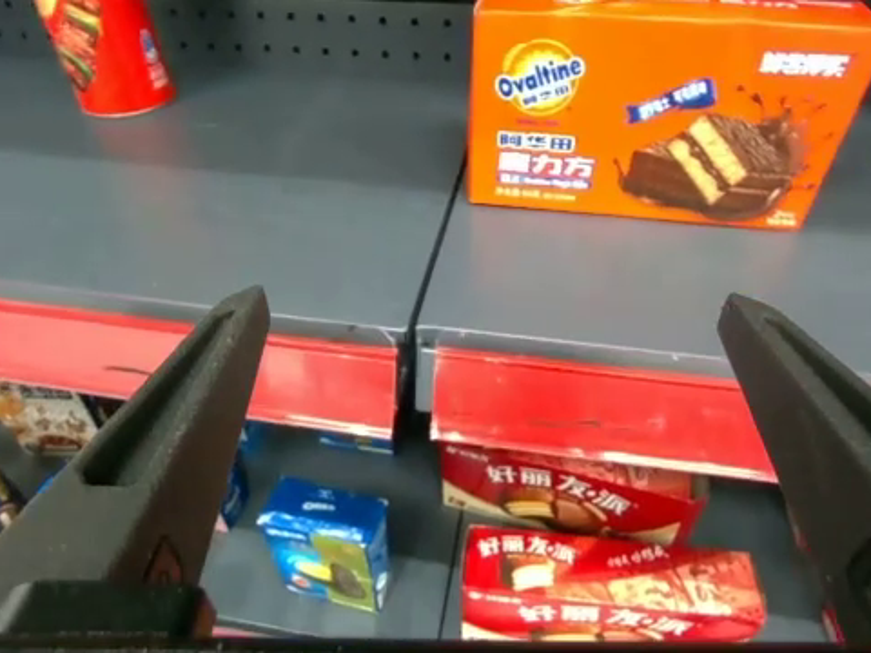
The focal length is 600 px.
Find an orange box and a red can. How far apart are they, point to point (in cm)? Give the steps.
Orange box: at (663, 107), depth: about 29.0 cm
Red can: at (102, 33), depth: about 38.3 cm
Difference across the image: about 33.4 cm
Depth difference = 38.3 - 29.0 = 9.3 cm
Total distance = sqrt(difference across the image^2 + depth difference^2) = sqrt(33.4^2 + 9.3^2) = 34.7 cm
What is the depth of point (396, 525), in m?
0.61
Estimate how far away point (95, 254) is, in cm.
29.9
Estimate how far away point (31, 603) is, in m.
0.06
